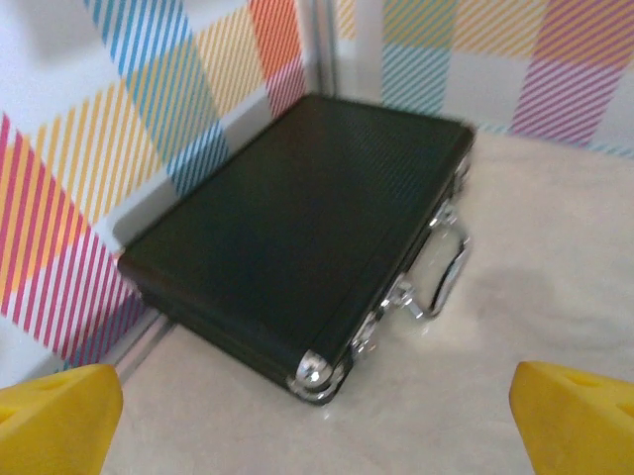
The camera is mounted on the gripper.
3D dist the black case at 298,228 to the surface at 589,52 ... 36 cm
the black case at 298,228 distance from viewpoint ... 31 cm
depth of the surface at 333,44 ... 52 cm
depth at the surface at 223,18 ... 38 cm
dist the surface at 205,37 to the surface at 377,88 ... 26 cm
